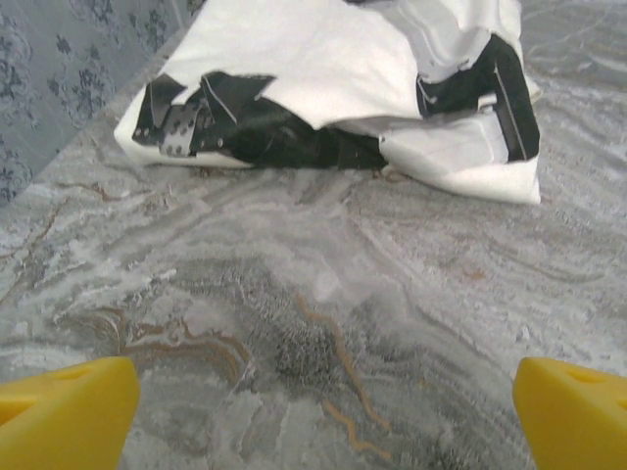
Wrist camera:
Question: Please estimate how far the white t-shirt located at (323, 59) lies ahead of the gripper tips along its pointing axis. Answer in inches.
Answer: 6.5 inches ahead.

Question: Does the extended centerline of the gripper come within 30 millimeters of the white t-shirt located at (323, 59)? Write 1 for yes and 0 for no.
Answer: 0

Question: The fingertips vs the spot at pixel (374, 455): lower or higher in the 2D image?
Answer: The fingertips are higher in the 2D image.

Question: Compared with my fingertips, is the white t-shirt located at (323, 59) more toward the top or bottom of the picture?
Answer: The white t-shirt located at (323, 59) is closer to the top edge than the fingertips.

